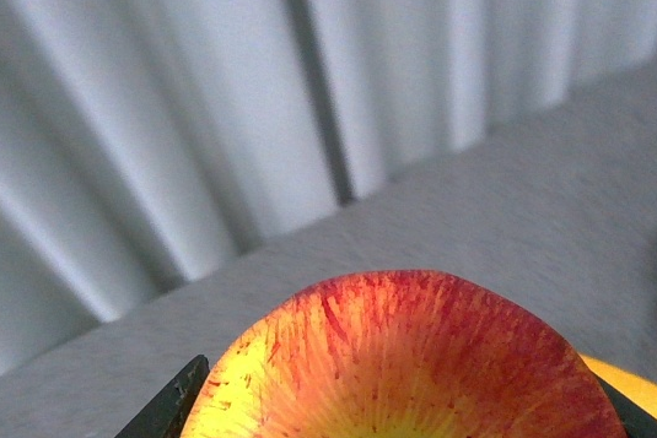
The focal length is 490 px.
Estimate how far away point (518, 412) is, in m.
0.065
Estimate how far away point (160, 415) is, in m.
0.075
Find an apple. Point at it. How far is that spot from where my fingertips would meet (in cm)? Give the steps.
Where the fingertips would meet: at (376, 347), depth ≈ 10.2 cm
Apple: at (413, 411), depth ≈ 6.6 cm
Ahead = object depth − fingertip depth = 6.6 − 10.2 = -3.6 cm
Right of the fingertips ≈ 0.1 cm
Down from the fingertips ≈ 0.2 cm
Total distance = √(ahead² + right² + down²) = √((-3.6)² + 0.1² + 0.2²) = 3.6 cm
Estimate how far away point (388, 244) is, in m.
0.400
